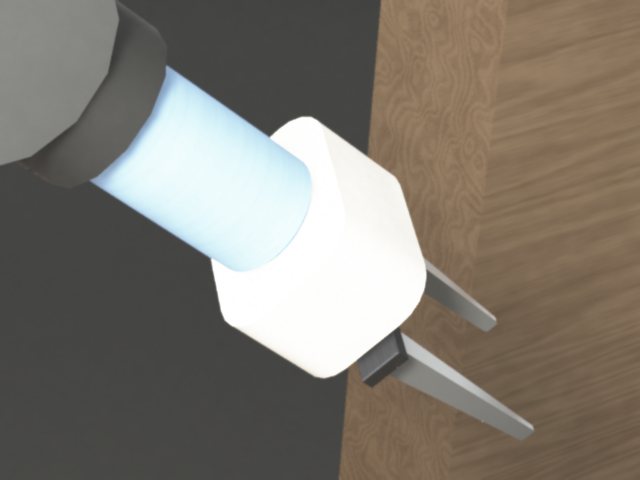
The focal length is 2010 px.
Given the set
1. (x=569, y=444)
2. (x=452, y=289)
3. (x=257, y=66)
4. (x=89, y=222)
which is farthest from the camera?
(x=257, y=66)

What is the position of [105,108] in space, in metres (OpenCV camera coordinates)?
(-0.067, -0.041, 0.627)

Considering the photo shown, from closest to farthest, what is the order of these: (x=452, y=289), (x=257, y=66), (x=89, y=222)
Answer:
(x=452, y=289) < (x=89, y=222) < (x=257, y=66)

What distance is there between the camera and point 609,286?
1.598 meters

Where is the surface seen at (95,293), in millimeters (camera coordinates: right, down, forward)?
(-294, 70, 2630)

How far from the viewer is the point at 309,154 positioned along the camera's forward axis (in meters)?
0.706

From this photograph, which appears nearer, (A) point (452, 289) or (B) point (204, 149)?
(B) point (204, 149)

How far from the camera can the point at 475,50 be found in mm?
1424

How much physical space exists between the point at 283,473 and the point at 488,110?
991 millimetres

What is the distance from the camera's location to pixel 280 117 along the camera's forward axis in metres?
3.071

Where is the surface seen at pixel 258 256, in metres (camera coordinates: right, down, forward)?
(-0.021, 0.006, 0.685)

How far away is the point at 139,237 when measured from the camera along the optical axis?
2753 millimetres

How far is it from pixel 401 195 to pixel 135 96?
0.134 meters

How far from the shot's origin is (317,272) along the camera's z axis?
0.673 m

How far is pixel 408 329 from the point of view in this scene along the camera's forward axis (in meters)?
1.592

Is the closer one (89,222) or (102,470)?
(102,470)

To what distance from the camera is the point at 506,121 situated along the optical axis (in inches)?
56.54

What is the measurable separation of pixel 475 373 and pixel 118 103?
0.955m

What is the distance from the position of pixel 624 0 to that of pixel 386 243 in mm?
802

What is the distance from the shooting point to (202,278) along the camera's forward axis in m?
2.677

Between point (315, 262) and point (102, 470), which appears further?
point (102, 470)

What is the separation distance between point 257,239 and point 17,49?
12.2 centimetres

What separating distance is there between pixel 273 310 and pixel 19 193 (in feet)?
7.187
